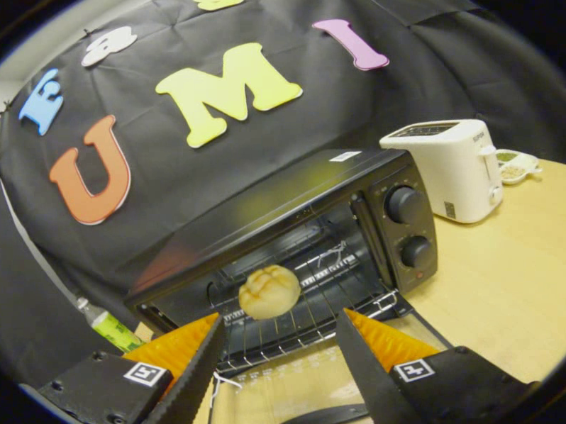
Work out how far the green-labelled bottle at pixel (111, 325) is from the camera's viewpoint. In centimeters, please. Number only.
32.1
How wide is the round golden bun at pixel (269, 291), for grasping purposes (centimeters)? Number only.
6.6
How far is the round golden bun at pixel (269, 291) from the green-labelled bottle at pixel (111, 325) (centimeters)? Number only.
35.7
